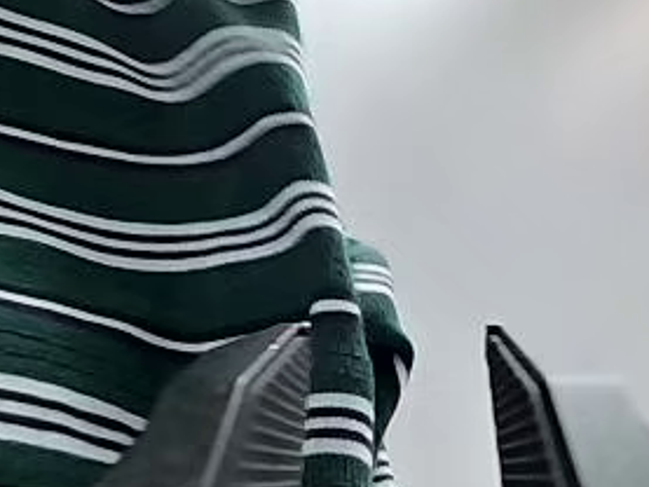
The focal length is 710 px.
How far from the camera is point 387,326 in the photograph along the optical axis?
0.518 ft

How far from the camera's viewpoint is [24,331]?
12.4 centimetres

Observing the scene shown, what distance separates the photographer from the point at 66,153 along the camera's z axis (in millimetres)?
147

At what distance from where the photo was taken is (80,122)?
6.00 inches

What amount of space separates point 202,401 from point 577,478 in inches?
1.57

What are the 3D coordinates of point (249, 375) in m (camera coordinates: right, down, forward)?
(-0.009, 0.015, 0.083)

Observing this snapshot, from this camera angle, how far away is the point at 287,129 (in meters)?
0.157

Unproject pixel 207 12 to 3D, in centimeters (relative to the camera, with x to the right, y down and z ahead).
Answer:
(-2.8, -5.6, 18.4)

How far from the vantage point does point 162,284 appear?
144 millimetres

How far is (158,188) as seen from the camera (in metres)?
0.148

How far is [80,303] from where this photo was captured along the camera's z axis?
13.3 cm

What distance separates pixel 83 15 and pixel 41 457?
104 mm

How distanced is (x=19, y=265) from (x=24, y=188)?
1.8 centimetres

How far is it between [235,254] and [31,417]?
47mm

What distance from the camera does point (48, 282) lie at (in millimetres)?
132

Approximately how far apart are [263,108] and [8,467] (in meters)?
0.089

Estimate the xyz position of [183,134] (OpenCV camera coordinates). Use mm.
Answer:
(-29, -23, 157)

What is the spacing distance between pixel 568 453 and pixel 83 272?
10.0 centimetres
